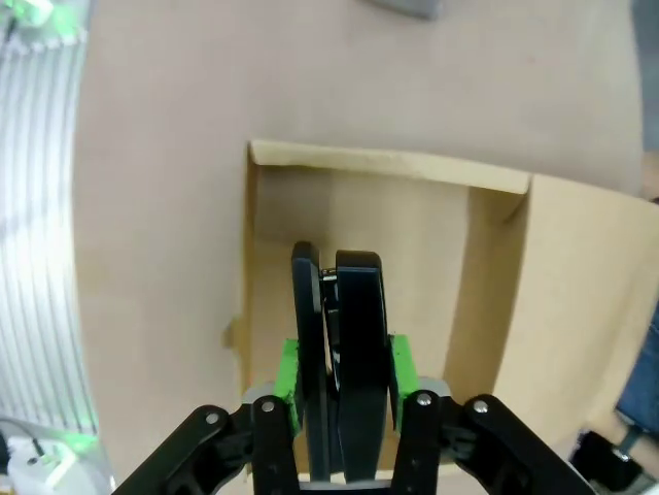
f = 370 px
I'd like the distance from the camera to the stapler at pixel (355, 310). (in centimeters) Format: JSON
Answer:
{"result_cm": 13.2}
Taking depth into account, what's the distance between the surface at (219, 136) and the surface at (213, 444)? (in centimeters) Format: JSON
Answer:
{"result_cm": 23.5}
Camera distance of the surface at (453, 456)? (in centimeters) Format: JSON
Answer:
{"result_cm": 9.9}
